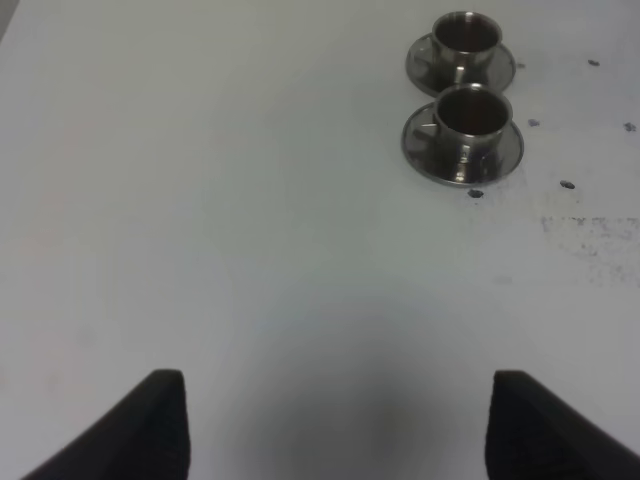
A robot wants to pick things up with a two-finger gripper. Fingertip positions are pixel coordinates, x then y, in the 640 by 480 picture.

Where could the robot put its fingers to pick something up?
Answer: [[412, 158], [527, 146]]

